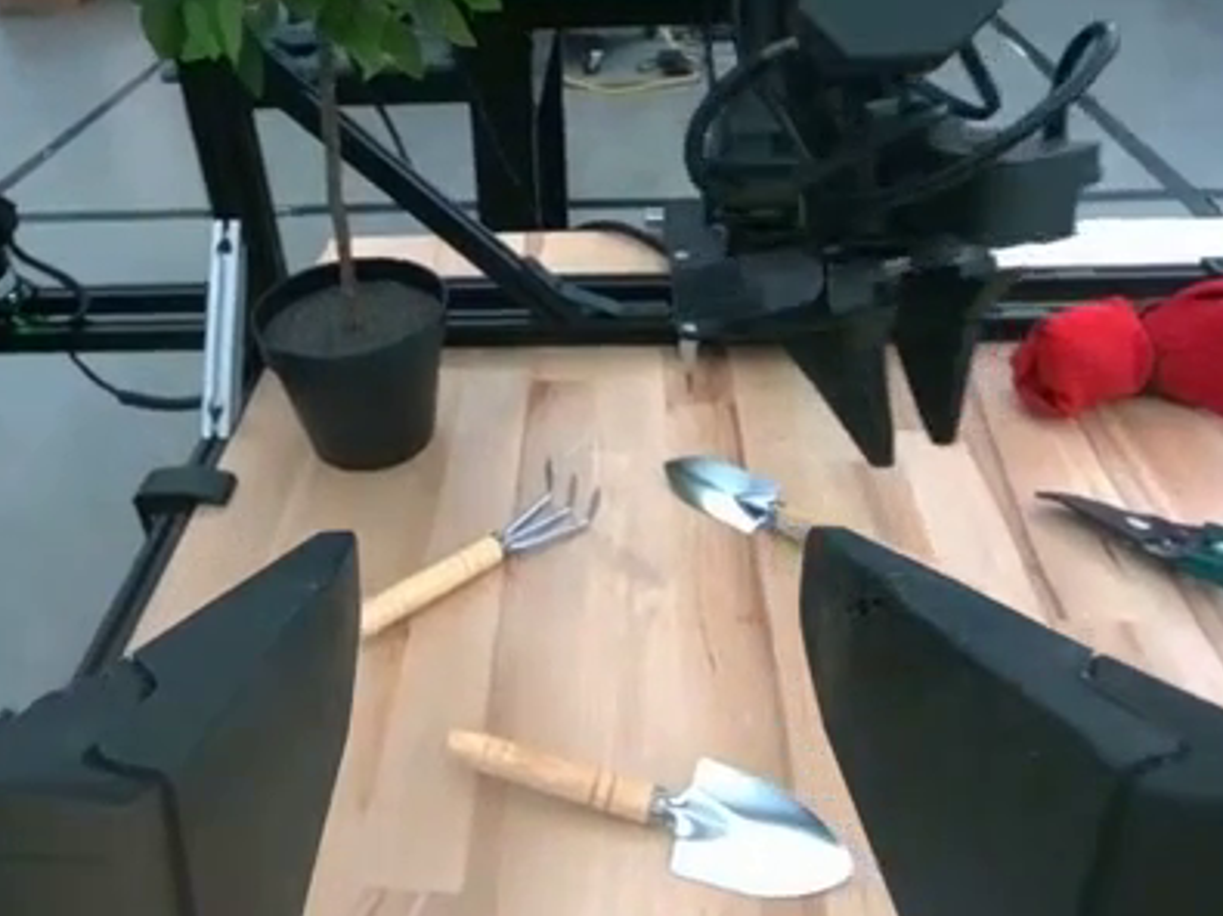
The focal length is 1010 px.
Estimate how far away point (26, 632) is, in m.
1.68
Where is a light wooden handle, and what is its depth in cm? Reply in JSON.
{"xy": [586, 784], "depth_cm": 42.5}
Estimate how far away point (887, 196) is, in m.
0.37
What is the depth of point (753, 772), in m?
0.44
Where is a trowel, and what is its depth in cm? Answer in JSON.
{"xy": [760, 846], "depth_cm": 40.5}
